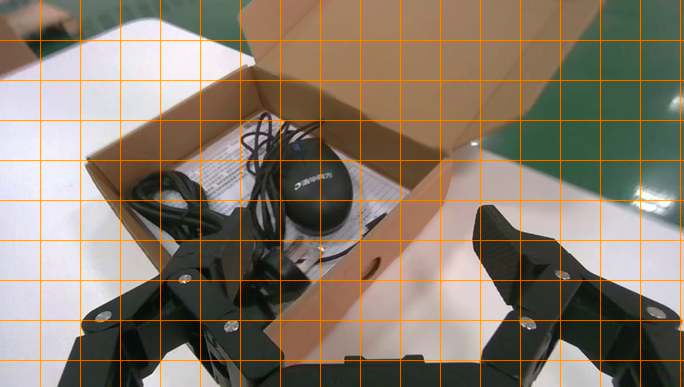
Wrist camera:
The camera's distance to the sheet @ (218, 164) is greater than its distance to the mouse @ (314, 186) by 0.08 m.
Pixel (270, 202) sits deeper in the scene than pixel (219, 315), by 0.20 m.
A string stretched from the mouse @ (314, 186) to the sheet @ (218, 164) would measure 0.13 m.
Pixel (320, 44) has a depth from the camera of 0.34 m.
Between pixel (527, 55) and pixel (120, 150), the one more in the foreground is pixel (527, 55).
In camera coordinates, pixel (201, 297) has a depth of 0.09 m.
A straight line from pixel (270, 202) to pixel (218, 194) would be 0.07 m long.
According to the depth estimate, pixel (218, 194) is 0.33 m from the camera.
